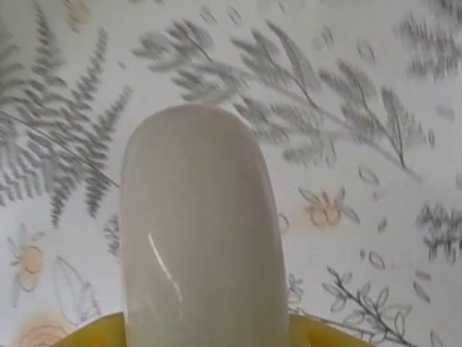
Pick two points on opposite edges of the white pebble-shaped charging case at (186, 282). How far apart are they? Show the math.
Real size: about 2.1 cm
Endpoints: (124, 286), (285, 276)
Size in the image = sqrt((285 - 124)^2 + (286 - 276)^2) = 161 px
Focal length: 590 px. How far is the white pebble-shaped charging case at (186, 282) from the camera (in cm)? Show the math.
Distance = focal length * real size / size in the image = 590 * 2.1 / 161 = 7.7 cm
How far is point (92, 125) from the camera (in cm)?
22.5
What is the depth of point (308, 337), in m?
0.084
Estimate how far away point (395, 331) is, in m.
0.157
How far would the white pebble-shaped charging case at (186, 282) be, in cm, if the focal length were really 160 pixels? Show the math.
Distance = focal length * real size / size in the image = 160 * 2.1 / 161 = 2.1 cm
